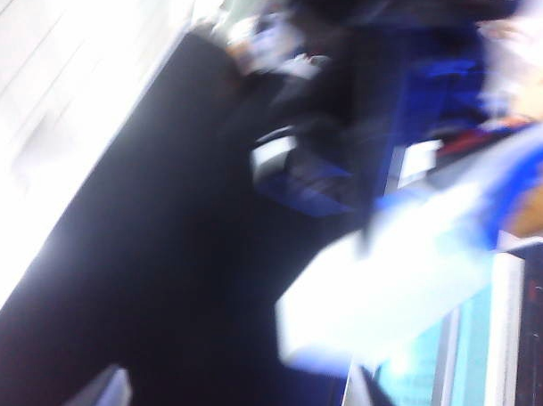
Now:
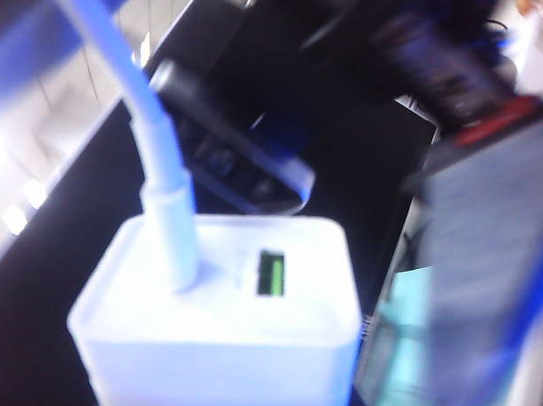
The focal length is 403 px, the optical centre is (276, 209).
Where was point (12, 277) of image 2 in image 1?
[29, 306]
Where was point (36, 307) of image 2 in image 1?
[53, 331]
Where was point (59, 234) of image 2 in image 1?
[68, 263]
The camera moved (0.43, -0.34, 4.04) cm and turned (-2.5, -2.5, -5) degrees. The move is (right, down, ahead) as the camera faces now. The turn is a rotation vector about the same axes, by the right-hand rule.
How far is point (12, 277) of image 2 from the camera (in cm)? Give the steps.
Same point in image 1: (29, 306)
Lens distortion: small
Without the rotation = (29, 306) rotated by (2.5, 2.5, 5) degrees = (48, 265)
Shift in x = 48 − 12 = 36 px
Pixels from centre = 48 − 276 = -228 px
Depth = (focal length × move right − pixels from centre × move ahead) ÷ shift = (403 × 0.43 − (-228) × 4.04) ÷ 36 = (173.29 − (-921.12)) ÷ 36 = 1094.41 ÷ 36 = 30.4 cm
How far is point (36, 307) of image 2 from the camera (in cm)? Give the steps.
Same point in image 1: (53, 331)
Lens distortion: small
Without the rotation = (53, 331) rotated by (2.5, 2.5, 5) degrees = (69, 291)
Shift in x = 69 − 36 = 33 px
Pixels from centre = 69 − 276 = -207 px
Depth = (focal length × move right − pixels from centre × move ahead) ÷ shift = (403 × 0.43 − (-207) × 4.04) ÷ 33 = (173.29 − (-836.28)) ÷ 33 = 1009.57 ÷ 33 = 30.6 cm
